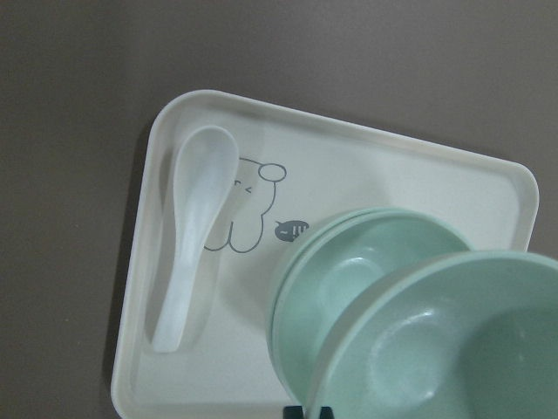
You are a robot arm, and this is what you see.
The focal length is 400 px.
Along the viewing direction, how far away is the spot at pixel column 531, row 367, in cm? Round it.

19

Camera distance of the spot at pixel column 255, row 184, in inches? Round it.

11

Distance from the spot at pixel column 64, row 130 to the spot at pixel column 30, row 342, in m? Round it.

0.13

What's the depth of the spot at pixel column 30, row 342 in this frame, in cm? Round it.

24

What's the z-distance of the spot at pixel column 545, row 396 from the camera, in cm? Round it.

18

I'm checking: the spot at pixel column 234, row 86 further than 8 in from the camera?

Yes

